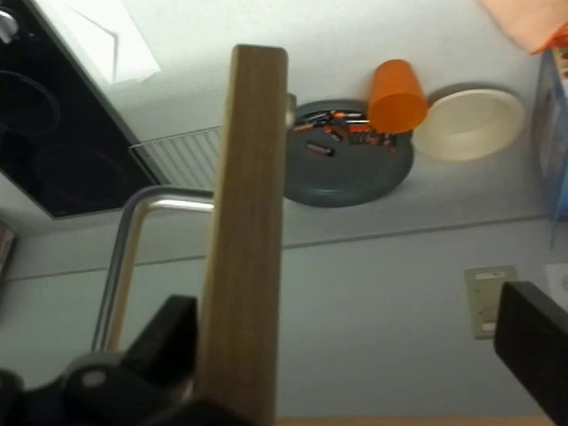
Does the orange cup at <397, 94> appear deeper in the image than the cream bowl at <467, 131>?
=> no
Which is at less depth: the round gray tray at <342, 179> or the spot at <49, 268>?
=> the round gray tray at <342, 179>
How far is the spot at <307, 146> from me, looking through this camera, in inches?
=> 38 in
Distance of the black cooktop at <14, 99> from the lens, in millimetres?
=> 909 mm
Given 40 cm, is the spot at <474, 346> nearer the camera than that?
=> no
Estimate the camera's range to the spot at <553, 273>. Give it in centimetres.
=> 91 cm
